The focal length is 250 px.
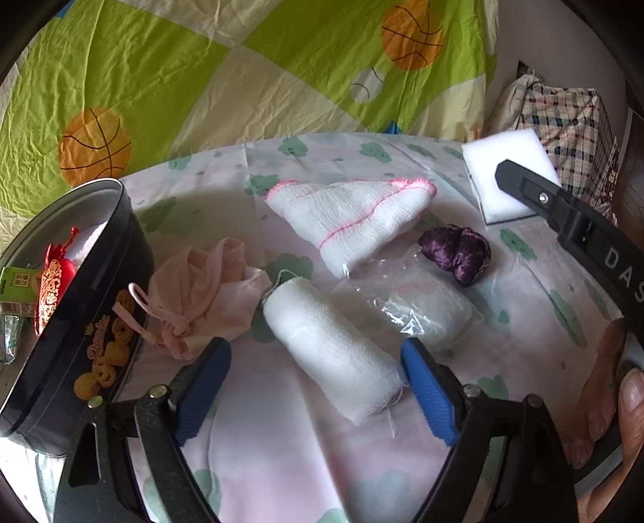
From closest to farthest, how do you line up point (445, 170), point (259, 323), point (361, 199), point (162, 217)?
point (259, 323) → point (361, 199) → point (162, 217) → point (445, 170)

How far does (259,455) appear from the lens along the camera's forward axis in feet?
0.309

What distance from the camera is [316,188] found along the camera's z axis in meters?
0.189

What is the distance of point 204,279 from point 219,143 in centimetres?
30.5

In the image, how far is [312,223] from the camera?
0.169 metres

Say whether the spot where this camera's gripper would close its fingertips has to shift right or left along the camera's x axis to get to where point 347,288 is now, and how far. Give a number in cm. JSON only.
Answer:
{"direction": "right", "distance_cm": 2.2}

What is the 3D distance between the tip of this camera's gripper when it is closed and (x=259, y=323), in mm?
37

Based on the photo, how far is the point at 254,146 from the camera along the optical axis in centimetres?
33.4

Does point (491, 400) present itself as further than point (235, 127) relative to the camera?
No

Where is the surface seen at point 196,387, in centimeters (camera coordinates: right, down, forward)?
(-4.2, 4.0, 7.4)

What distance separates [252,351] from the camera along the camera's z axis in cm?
13.2

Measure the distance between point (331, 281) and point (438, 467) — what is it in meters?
0.136

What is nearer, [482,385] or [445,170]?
[482,385]

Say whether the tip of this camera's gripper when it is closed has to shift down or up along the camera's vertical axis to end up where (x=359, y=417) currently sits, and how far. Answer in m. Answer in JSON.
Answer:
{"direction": "down", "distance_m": 0.033}

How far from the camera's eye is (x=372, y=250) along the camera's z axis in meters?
0.155

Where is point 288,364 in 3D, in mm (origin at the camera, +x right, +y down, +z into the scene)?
(-14, 49, 128)

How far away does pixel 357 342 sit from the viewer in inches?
4.25

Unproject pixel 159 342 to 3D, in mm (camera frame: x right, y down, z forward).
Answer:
(-84, 37, 111)

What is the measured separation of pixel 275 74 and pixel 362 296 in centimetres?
35.1

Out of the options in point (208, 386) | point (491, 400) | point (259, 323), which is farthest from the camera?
point (259, 323)

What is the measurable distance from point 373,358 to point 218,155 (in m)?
0.352

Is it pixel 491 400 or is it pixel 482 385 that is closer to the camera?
pixel 491 400

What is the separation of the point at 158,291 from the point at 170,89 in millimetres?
307

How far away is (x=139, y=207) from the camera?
0.240 metres

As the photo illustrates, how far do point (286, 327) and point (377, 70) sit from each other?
0.425 metres

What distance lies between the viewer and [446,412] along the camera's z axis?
0.200ft

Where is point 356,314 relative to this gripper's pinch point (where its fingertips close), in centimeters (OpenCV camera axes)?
(2.6, -1.0, 1.9)
